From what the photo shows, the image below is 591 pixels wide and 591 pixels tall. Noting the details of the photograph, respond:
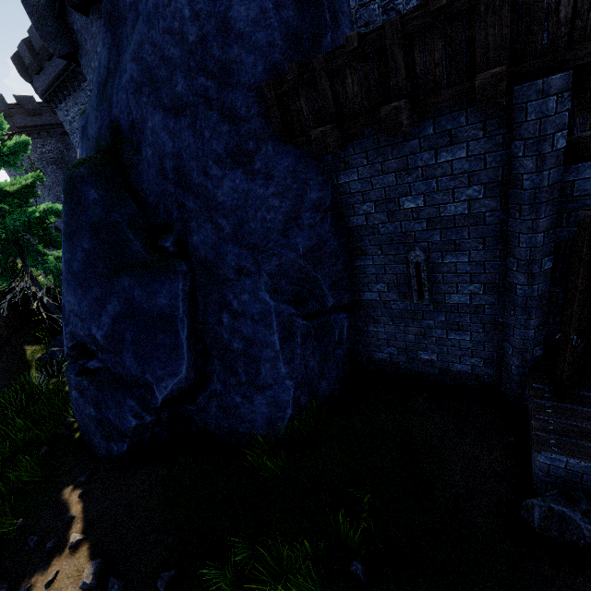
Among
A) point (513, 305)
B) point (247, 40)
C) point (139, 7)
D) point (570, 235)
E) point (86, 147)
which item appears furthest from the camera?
point (86, 147)

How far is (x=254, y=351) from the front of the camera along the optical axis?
5602 millimetres

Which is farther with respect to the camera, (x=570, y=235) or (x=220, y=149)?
(x=220, y=149)

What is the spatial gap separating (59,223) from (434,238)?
46.7 metres

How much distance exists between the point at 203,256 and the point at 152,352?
211 centimetres

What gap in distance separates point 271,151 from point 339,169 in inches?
47.3

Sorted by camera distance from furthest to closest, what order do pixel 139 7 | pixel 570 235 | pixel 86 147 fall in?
pixel 86 147, pixel 139 7, pixel 570 235

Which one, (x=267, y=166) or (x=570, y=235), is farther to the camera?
(x=267, y=166)

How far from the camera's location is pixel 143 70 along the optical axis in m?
5.86

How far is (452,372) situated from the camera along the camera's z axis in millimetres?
5664

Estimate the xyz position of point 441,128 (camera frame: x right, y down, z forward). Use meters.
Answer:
(1.90, -2.17, 3.84)

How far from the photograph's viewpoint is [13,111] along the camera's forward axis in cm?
3097

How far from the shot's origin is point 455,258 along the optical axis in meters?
4.57

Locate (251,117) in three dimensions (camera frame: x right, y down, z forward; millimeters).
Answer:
(-743, -3010, 5004)

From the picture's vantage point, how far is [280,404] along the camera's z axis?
18.5ft

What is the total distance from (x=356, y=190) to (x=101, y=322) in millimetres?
5480

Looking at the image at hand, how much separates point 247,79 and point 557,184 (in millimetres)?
4732

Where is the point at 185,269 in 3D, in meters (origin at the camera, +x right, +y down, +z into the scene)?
(-2.14, -0.51, 5.73)

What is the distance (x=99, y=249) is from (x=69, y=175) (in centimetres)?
171

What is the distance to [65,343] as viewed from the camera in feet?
20.6

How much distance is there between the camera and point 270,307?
17.7ft

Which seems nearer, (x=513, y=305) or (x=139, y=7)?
(x=513, y=305)

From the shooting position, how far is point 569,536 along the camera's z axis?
11.0 feet
